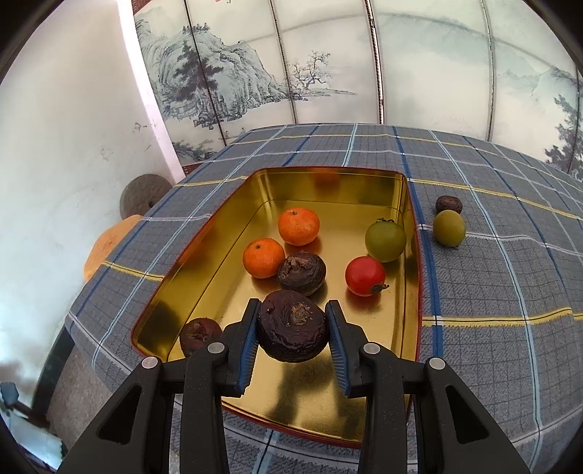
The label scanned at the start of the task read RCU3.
<question>Which of the two, the spot at (178,72) or the green tomato at pixel (385,236), is further from the camera?</question>
<answer>The spot at (178,72)</answer>
<question>Which of the red tomato at pixel (365,276) and the dark wrinkled passion fruit at pixel (292,325) is at the greater distance from the camera?</question>
<answer>The red tomato</answer>
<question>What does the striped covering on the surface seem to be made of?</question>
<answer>It seems to be made of woven fabric.</answer>
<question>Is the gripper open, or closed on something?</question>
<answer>Closed on something</answer>
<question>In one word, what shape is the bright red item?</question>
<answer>Round</answer>
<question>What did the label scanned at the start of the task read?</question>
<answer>RCU3</answer>
<question>How far away from the viewer does the painted folding screen at pixel (328,62) sit?</question>
<answer>710 millimeters</answer>
